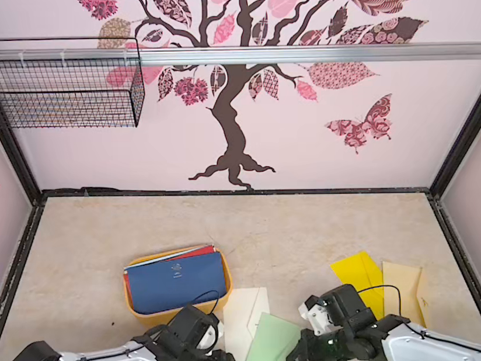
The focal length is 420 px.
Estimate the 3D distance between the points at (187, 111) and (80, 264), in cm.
47.7
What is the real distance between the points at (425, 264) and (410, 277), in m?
0.070
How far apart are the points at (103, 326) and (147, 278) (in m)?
0.149
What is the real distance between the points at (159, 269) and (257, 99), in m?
0.494
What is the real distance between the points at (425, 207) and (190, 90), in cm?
73.5
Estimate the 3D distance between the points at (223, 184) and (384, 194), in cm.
47.2
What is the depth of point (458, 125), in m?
1.115
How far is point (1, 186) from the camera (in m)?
1.096
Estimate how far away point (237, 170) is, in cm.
124.2
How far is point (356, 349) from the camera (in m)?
0.684
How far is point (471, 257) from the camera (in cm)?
113.2
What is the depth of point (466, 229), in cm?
116.9
